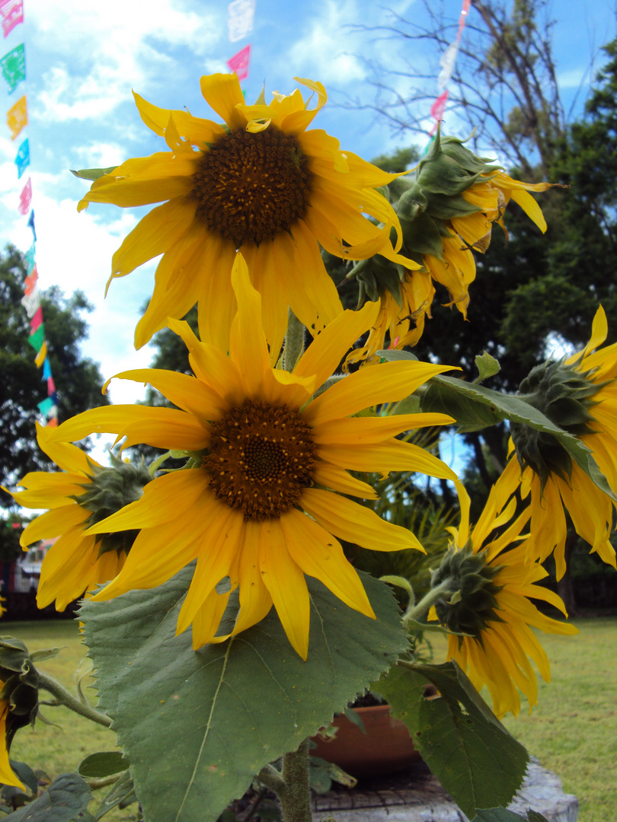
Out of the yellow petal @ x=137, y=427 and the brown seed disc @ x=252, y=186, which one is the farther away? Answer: The brown seed disc
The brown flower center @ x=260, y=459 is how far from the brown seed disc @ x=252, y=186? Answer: About 0.195 m
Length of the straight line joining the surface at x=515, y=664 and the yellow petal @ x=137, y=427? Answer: About 0.453 m
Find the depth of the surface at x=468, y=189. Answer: About 0.688 m
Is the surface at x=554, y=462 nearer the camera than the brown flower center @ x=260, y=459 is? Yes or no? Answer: No
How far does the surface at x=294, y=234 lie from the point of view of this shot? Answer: About 0.634 m
